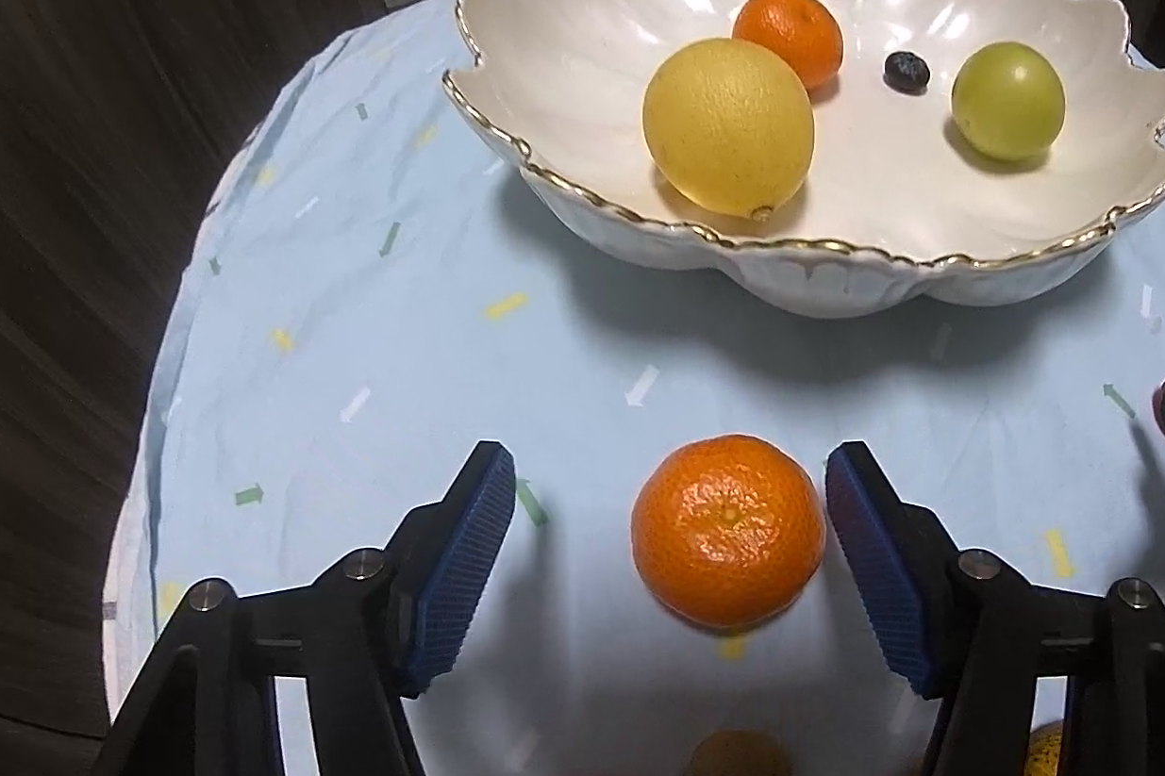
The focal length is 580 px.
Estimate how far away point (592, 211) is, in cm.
12.5
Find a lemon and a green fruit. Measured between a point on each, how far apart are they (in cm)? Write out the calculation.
Lemon: at (725, 109), depth ~ 16.1 cm
Green fruit: at (1008, 92), depth ~ 17.5 cm
Gap across the image ~ 10.9 cm
Depth gap = 17.5 - 16.1 = 1.4 cm
Distance = sqrt(gap across the image**2 + depth gap**2) = sqrt(10.9**2 + 1.4**2) = 11.0 cm
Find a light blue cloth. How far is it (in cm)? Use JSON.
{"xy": [385, 305], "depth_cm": 18.9}
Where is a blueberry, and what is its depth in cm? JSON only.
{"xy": [904, 75], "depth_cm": 22.6}
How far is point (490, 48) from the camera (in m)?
0.190
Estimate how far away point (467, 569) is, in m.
0.085
